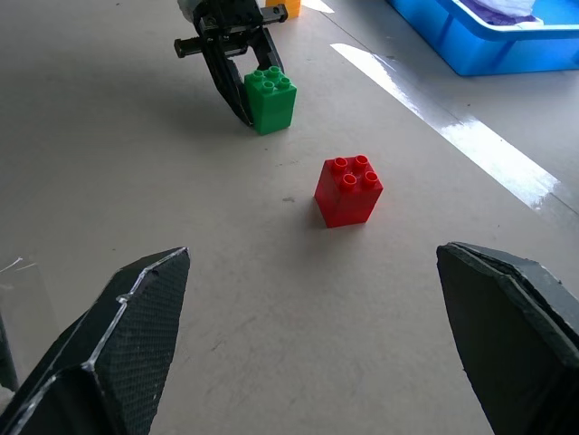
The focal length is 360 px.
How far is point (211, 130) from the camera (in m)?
0.286
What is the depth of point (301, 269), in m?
0.219
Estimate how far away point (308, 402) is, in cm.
17.3
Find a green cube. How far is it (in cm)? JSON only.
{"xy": [272, 91], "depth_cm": 26.8}
